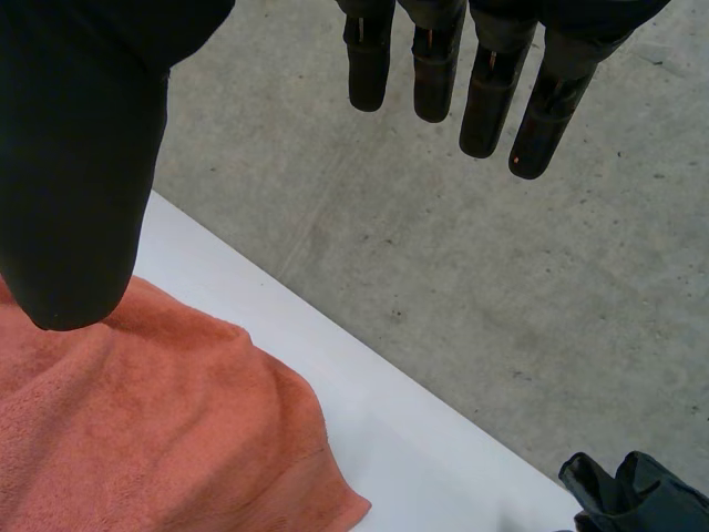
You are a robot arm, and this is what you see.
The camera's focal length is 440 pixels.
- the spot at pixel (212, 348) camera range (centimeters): 46.1
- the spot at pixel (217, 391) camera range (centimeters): 41.9
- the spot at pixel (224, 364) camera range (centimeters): 45.2
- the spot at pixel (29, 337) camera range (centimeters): 35.5
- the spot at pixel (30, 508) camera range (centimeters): 25.6
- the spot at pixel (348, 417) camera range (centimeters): 51.1
